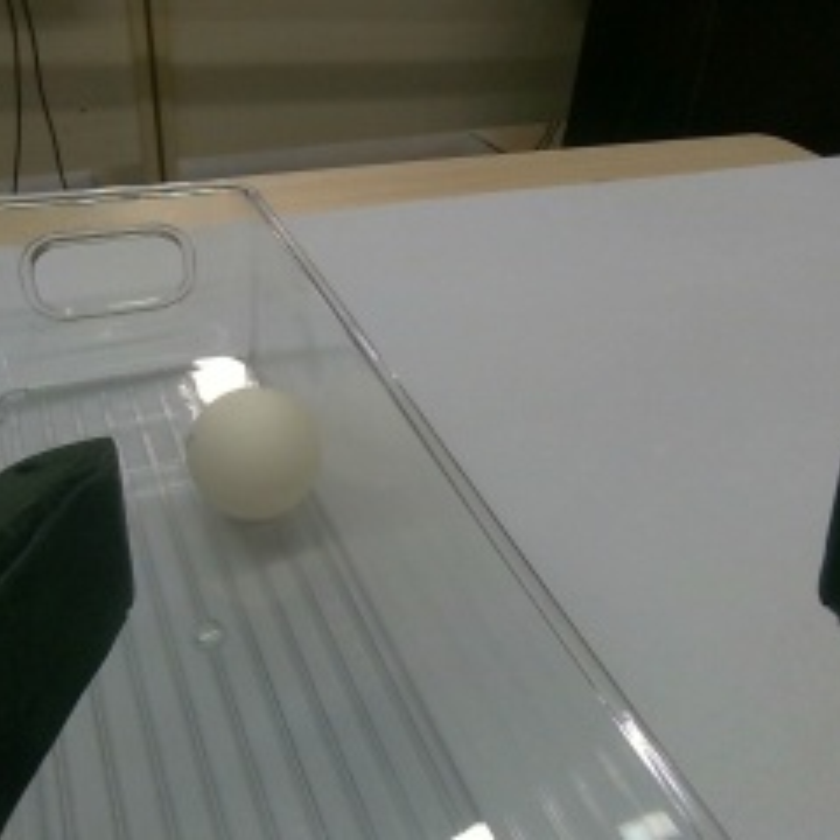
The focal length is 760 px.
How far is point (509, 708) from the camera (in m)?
0.203
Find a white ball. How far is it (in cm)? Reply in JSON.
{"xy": [253, 435], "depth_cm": 23.1}
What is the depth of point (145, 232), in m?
0.259
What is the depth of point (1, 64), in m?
1.259
